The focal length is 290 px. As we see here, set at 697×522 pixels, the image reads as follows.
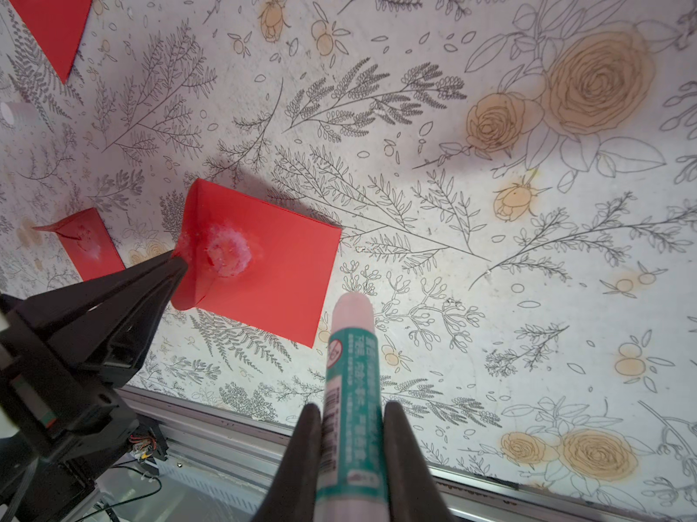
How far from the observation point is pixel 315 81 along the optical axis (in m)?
0.170

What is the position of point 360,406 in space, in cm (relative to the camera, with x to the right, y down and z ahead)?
(0.3, 3.6, 7.9)

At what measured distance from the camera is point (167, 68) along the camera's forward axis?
211mm

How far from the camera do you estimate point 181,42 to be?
0.651ft

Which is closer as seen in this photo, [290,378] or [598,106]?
[598,106]

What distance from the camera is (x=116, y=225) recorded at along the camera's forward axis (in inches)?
11.81

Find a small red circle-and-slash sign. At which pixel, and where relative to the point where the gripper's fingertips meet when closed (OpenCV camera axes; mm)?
(335,351), offset (-5, -23, -2)

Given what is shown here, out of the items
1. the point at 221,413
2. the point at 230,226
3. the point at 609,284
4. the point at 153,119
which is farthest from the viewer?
the point at 221,413

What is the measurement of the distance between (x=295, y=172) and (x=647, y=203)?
0.183 meters

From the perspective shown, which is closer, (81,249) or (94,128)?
(94,128)

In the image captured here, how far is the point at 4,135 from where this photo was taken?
13.19 inches

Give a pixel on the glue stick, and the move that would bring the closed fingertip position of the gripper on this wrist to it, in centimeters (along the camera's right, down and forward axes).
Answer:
(355, 406), offset (0.1, -1.3, -1.7)

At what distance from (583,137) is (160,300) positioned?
0.783 feet

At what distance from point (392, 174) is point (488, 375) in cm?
13.0

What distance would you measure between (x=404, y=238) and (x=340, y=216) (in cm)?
4.3

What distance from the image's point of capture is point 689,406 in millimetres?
145

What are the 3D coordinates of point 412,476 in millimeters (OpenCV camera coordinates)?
(14, 45, 66)

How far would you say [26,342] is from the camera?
5.78 inches

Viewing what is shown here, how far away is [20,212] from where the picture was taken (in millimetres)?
379
